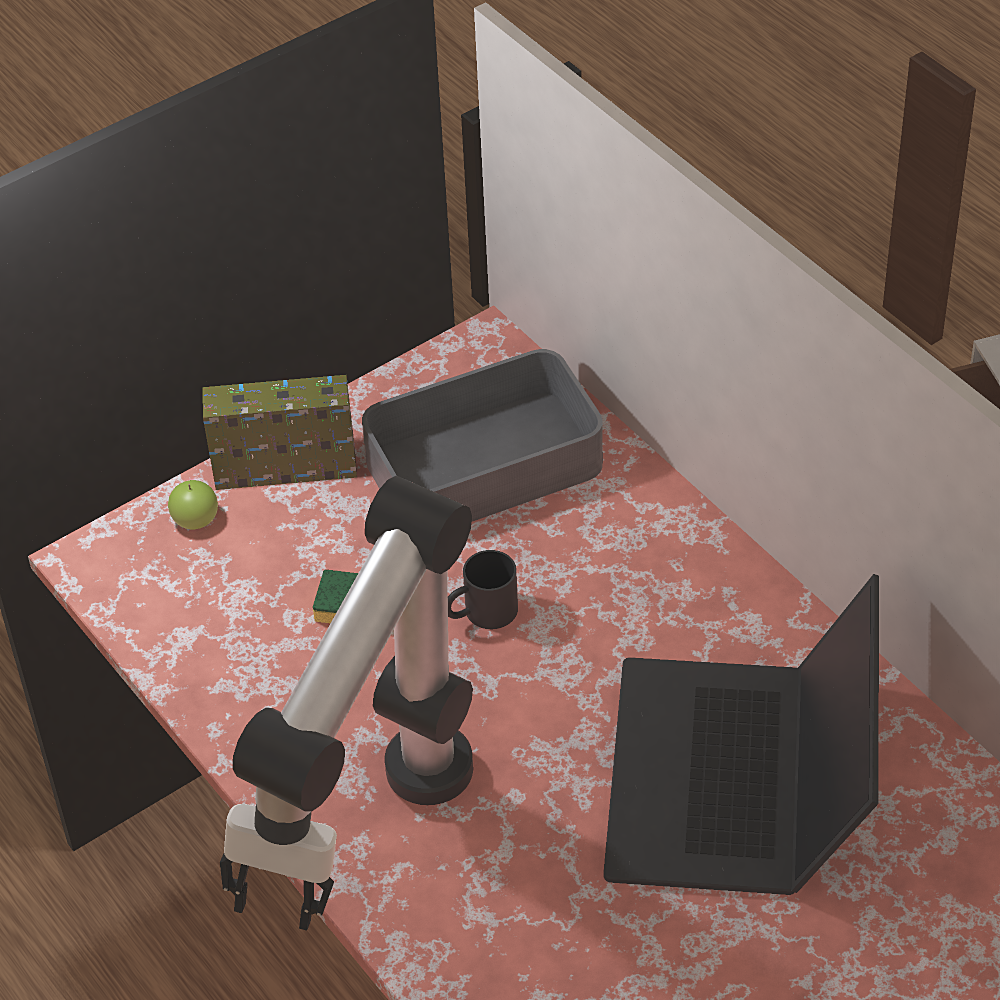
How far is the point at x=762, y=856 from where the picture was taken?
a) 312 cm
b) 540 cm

a)

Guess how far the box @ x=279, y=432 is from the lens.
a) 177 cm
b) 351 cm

b)

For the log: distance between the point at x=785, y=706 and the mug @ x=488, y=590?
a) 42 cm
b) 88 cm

a)

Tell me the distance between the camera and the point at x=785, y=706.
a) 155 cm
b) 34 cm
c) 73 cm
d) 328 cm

d)

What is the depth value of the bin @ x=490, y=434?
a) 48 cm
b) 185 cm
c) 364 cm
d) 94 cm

c)

